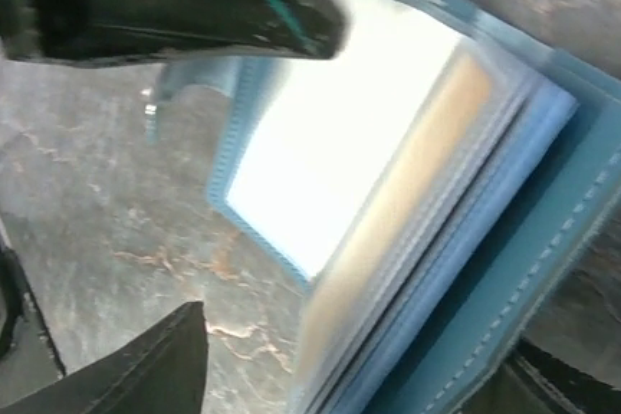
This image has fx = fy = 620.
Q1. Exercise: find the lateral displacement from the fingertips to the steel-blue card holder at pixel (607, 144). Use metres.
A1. 0.043 m to the right

